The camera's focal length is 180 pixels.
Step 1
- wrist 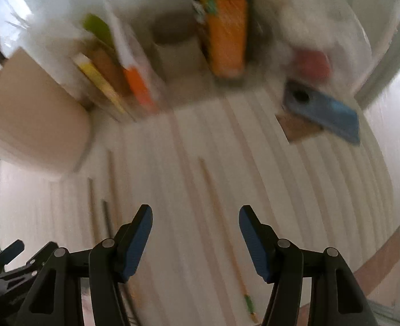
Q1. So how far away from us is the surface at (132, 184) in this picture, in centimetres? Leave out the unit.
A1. 25.8

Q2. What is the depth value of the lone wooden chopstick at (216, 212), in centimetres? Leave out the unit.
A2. 23.5

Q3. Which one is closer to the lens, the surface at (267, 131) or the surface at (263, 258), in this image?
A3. surface at (263, 258)

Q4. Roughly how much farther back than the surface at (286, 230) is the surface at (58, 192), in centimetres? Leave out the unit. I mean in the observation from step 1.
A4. 4.4

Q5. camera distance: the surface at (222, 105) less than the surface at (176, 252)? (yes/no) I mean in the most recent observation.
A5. no

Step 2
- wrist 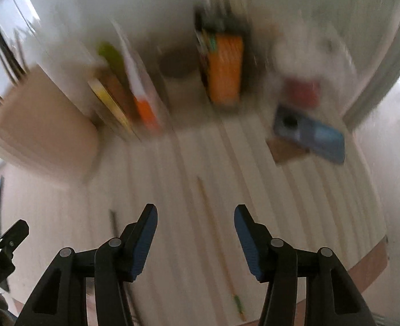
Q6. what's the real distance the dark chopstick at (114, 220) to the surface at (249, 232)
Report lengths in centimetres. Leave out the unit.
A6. 21.4

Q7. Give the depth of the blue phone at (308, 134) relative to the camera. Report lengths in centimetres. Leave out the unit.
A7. 25.6

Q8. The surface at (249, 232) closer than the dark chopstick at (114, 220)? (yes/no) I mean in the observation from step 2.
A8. yes

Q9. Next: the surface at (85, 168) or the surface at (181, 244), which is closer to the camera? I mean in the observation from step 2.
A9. surface at (181, 244)

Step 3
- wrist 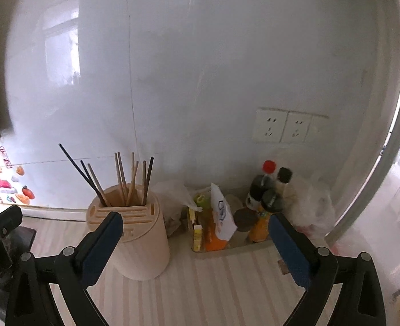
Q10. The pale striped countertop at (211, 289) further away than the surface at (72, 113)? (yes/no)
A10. yes

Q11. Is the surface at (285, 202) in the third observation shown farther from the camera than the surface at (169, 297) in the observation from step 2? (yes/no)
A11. yes

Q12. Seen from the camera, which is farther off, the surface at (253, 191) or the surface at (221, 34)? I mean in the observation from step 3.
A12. surface at (253, 191)

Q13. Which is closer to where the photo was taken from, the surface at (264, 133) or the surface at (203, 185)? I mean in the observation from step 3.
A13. surface at (264, 133)

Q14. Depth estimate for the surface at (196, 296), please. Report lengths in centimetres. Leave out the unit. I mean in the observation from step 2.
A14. 18.4

